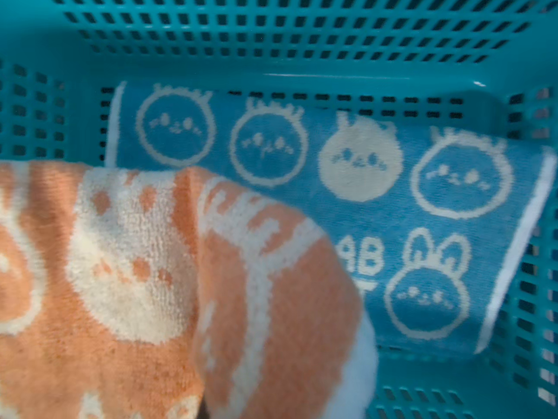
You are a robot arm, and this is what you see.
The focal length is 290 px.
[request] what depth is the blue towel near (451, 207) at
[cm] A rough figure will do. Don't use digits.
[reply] Twenty centimetres.
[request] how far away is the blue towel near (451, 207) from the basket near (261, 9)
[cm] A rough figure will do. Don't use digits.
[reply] Fifteen centimetres.
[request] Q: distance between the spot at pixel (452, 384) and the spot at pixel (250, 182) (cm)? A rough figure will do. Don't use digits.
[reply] Eighteen centimetres.
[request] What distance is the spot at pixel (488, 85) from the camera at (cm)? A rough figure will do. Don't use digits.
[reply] Twenty-one centimetres.
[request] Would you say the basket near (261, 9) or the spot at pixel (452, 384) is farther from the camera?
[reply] The spot at pixel (452, 384).
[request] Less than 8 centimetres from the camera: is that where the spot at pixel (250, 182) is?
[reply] No.
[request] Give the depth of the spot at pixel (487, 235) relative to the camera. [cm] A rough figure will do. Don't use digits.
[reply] Twenty centimetres.
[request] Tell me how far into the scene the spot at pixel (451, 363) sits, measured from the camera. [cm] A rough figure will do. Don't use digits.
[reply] Twenty-three centimetres.
